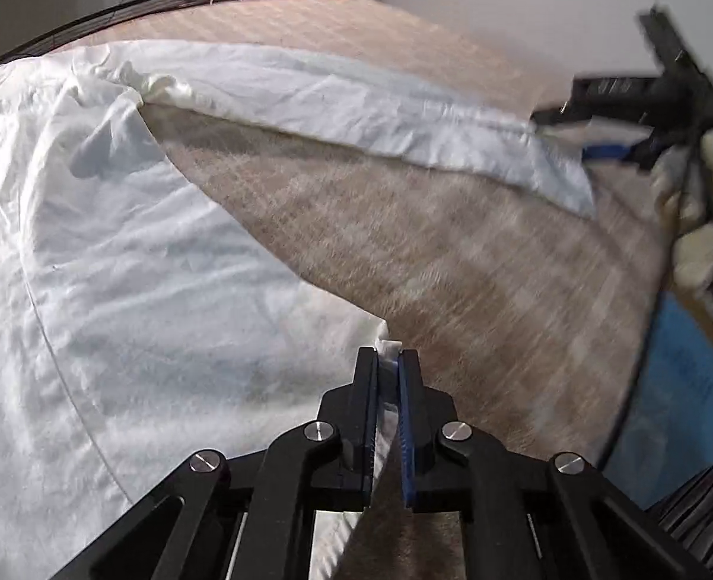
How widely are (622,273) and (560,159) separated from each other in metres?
0.109

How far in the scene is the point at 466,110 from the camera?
0.861 feet

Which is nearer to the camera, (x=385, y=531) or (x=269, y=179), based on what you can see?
(x=385, y=531)

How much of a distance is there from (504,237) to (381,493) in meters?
0.147

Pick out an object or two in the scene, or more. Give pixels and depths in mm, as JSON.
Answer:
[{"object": "white shirt", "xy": [105, 272], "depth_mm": 132}, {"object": "bed", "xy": [473, 260], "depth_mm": 175}]

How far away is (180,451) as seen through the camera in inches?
4.20

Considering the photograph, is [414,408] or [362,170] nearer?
[414,408]

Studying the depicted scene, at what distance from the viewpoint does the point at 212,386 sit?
12.1 centimetres

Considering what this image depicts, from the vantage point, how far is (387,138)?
22.0 centimetres

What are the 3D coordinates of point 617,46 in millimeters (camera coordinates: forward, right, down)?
(595, 657, -619)

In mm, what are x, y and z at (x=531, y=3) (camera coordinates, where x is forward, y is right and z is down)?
(703, 478, -804)

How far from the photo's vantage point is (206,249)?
150 mm

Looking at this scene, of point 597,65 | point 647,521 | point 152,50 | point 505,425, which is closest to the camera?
point 647,521

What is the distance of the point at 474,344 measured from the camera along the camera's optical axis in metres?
0.147

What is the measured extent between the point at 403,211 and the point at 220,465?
0.499 feet

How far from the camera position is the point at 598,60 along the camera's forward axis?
26.10 inches

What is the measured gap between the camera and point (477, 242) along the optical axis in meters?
0.183

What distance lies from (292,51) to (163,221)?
0.737 feet
